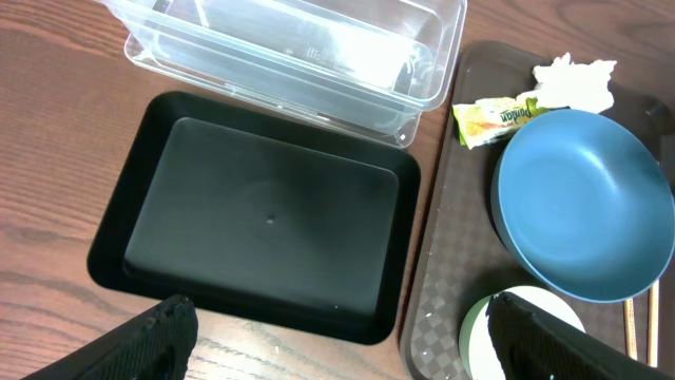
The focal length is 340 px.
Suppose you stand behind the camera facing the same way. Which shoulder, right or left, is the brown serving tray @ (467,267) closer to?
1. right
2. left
1
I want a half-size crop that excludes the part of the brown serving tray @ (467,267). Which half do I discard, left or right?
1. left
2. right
2
